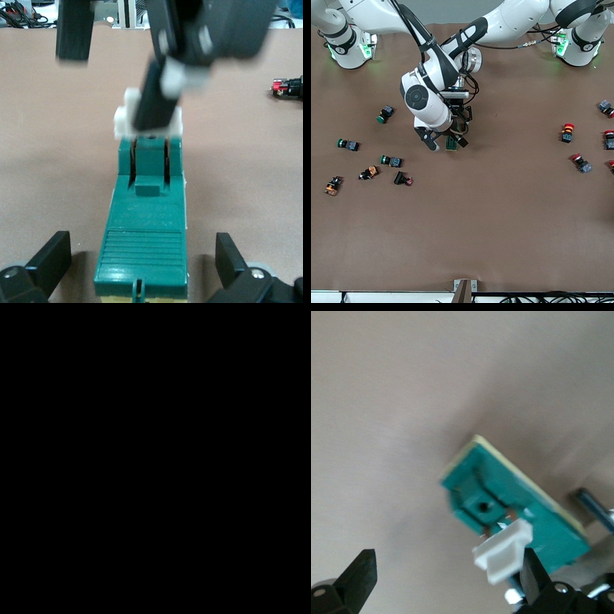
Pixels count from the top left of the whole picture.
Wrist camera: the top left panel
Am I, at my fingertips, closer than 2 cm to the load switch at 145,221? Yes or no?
No.
